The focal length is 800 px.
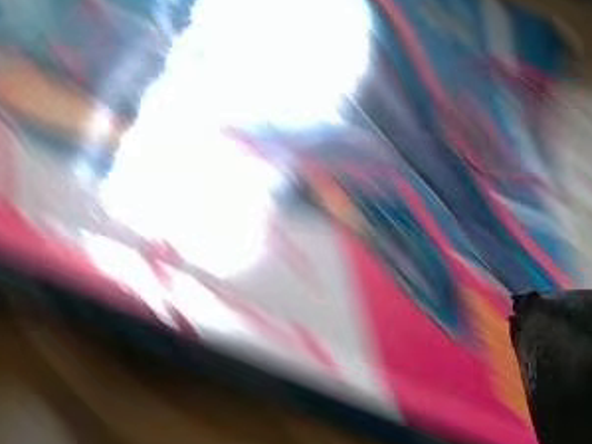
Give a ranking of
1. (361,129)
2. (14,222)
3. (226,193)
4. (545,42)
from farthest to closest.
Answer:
(545,42) > (361,129) > (226,193) > (14,222)

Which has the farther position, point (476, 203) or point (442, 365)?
point (476, 203)

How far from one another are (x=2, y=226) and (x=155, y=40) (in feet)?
0.18

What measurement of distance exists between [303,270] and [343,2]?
7.9 centimetres

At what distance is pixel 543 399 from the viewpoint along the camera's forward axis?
0.10 meters

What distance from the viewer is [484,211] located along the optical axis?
185 millimetres

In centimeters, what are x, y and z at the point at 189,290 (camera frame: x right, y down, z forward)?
(-1.8, 1.2, 13.3)

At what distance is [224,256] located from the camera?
14.0cm

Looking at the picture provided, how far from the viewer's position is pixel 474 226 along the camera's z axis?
18.0cm

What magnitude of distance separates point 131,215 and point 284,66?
0.187 ft

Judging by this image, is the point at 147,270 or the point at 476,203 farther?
the point at 476,203

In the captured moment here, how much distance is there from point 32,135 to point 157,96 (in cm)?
2.8

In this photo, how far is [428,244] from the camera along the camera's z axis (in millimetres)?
169

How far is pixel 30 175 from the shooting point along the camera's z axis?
127mm

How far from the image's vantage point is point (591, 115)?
24.8cm

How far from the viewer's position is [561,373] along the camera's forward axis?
0.304 feet

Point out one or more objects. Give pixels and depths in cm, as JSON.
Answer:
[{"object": "book", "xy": [163, 129], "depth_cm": 14.7}]

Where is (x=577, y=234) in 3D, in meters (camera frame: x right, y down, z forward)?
(0.073, 0.004, 0.216)
